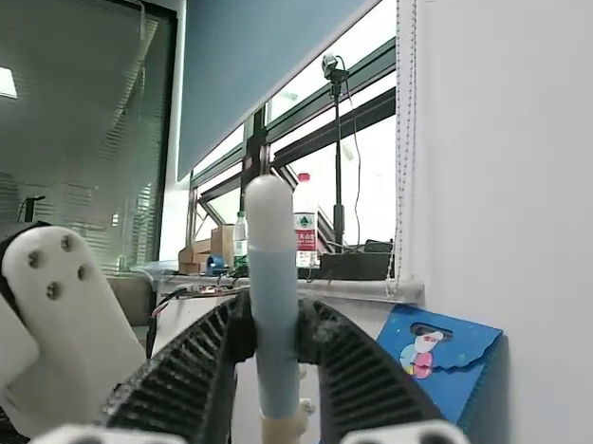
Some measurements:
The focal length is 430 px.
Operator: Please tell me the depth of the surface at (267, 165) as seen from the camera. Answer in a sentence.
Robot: The camera is 5.1 ft from the surface at (267, 165).
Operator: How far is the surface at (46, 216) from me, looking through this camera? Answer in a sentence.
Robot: Its depth is about 7.5 ft.
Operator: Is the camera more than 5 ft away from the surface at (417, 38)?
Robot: nope
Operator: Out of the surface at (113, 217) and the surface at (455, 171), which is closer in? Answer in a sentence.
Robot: That would be the surface at (455, 171).
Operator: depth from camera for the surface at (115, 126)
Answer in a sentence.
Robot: It's about 8.0 ft away.
